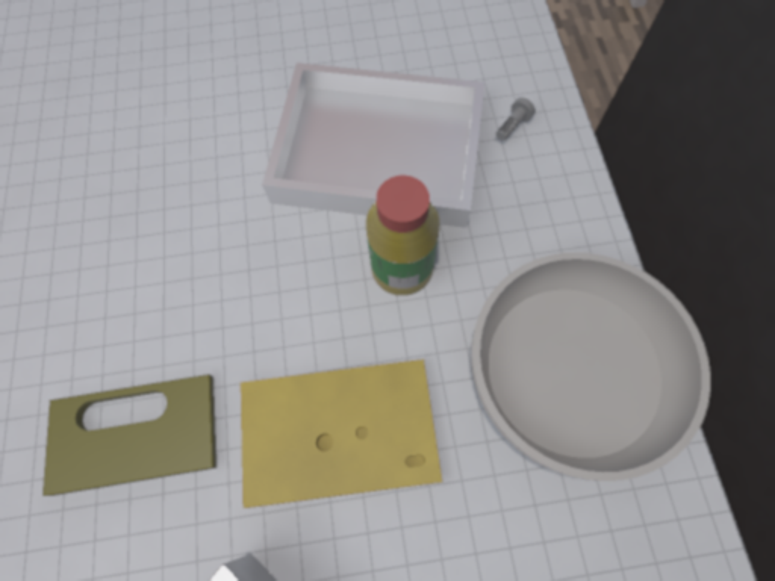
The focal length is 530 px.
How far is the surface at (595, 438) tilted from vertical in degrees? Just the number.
90
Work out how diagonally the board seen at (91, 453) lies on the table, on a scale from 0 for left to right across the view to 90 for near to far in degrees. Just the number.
9
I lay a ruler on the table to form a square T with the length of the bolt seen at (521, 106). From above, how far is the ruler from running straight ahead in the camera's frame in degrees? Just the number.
52
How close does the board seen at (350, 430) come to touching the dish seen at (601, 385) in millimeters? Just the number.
30
